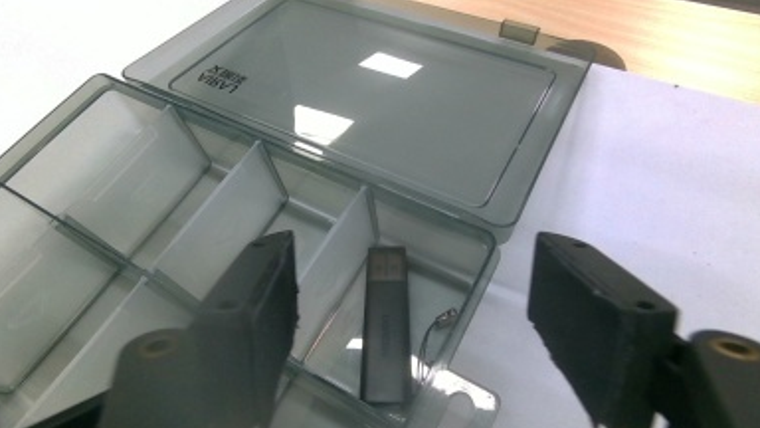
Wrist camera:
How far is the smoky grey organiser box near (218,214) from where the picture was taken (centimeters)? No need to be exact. 16 centimeters or so.
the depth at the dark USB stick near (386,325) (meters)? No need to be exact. Estimated at 0.16 meters.
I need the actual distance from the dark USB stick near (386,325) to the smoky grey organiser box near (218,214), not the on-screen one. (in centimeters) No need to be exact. Close to 7 centimeters.
